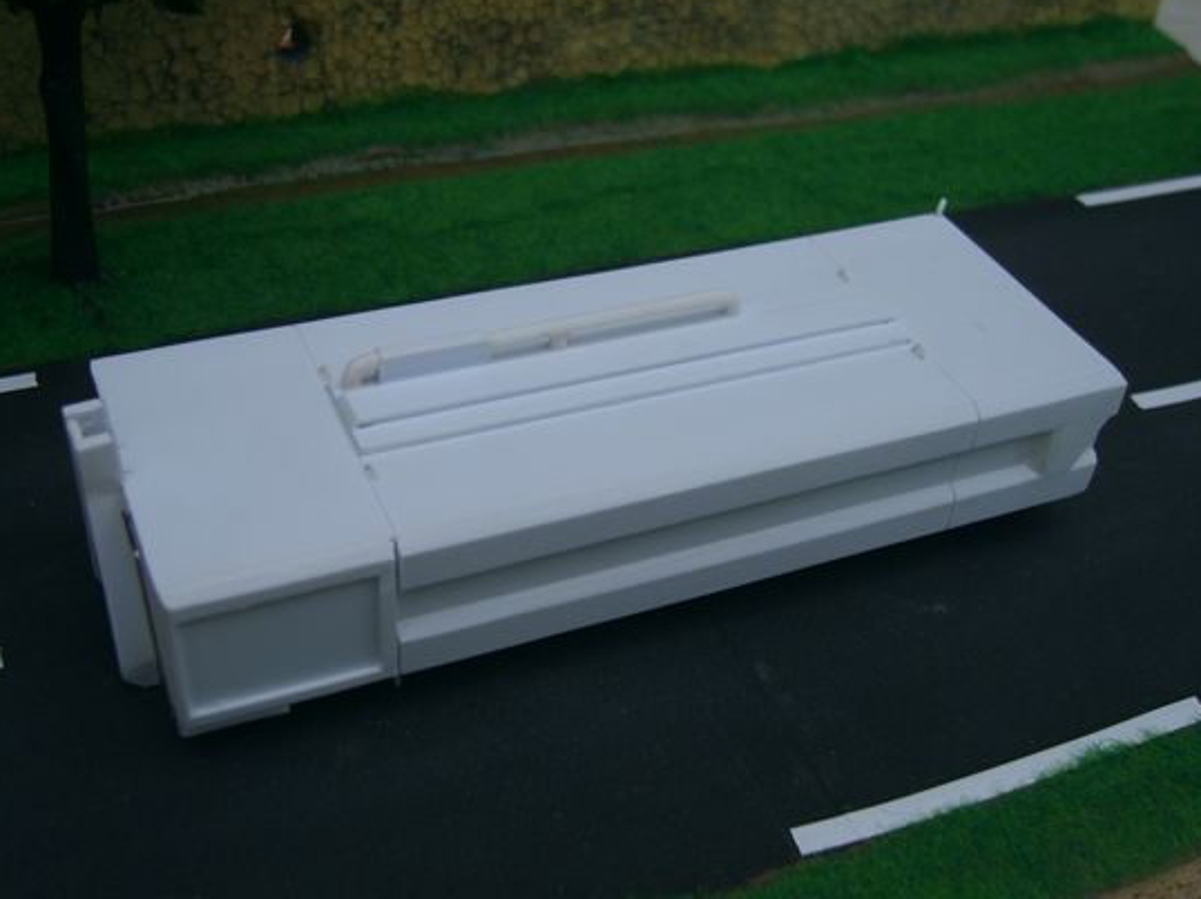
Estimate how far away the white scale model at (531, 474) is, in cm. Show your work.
Edge pixels: (95, 577), (1089, 343)
Real size ≈ 9.1 cm
Size in the image = √((1089 − 95)² + (577 − 343)²) = 1021 px
Focal length ≈ 1440 px
Distance = focal length × real size ÷ size in the image = 1440 × 9.1 ÷ 1021 = 12.8 cm
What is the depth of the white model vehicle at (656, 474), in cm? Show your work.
Edge pixels: (103, 594), (1097, 347)
Real size ≈ 9.1 cm
Size in the image = √((1097 − 103)² + (594 − 347)²) = 1024 px
Distance = focal length × real size ÷ size in the image = 1440 × 9.1 ÷ 1024 = 12.8 cm
